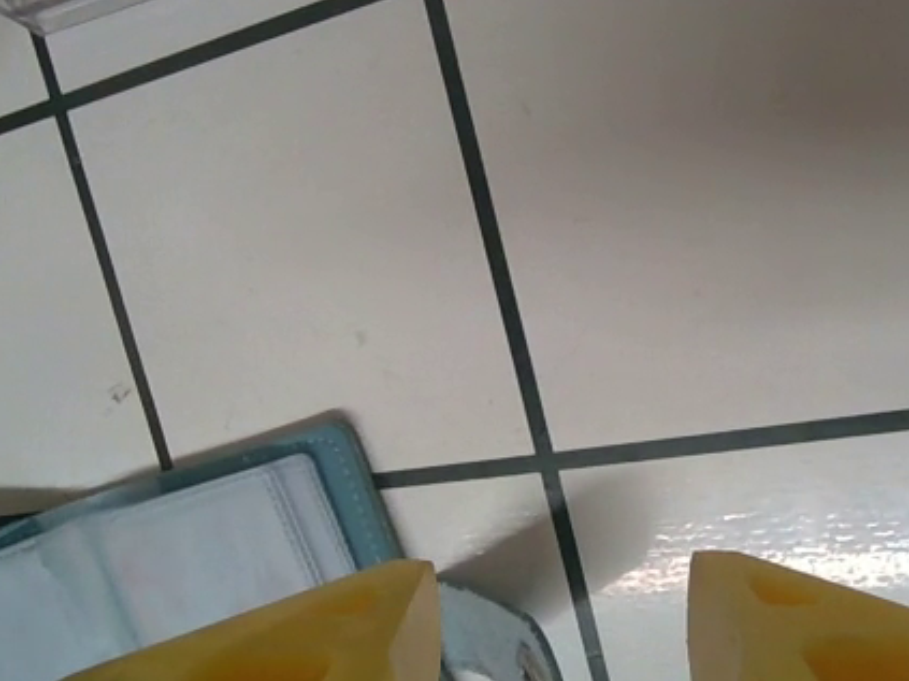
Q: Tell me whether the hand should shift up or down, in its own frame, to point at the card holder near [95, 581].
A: Down
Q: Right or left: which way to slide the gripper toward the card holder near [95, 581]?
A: Left
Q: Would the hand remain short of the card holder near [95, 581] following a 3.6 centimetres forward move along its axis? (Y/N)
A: Y
